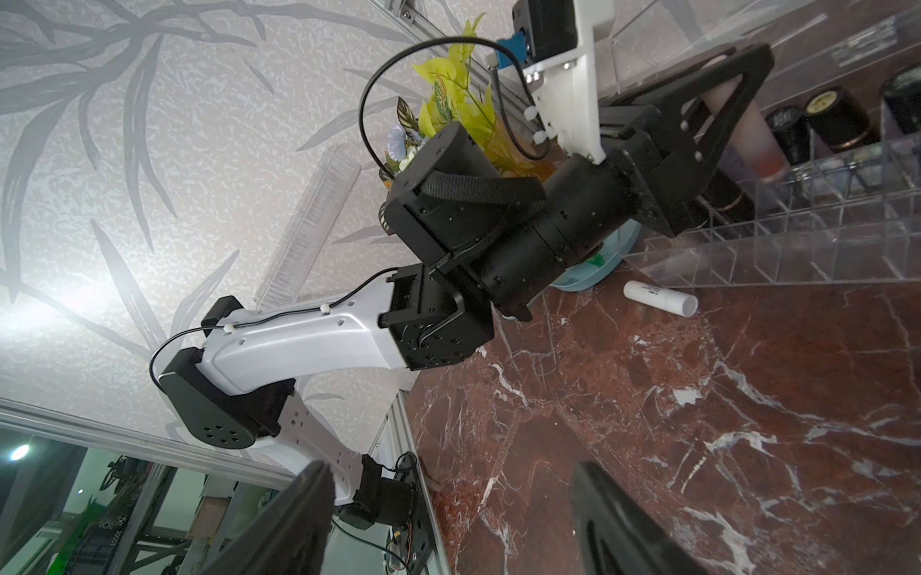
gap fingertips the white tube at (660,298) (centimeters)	28.9
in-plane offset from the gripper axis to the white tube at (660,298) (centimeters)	right by 19.5, down by 5.5
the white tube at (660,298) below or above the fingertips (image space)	above
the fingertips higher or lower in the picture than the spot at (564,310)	lower
